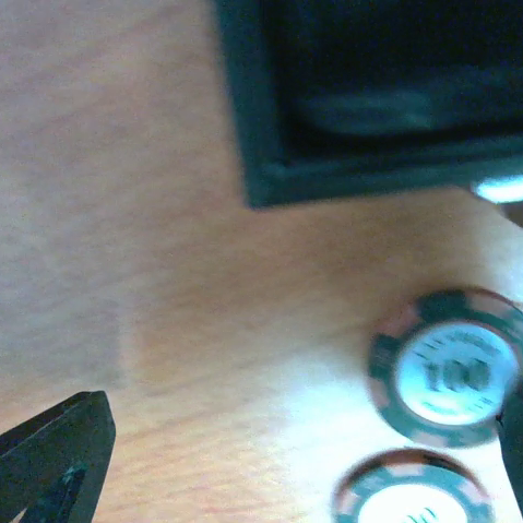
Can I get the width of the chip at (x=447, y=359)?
4.0 centimetres
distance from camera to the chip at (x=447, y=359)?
9.5 centimetres
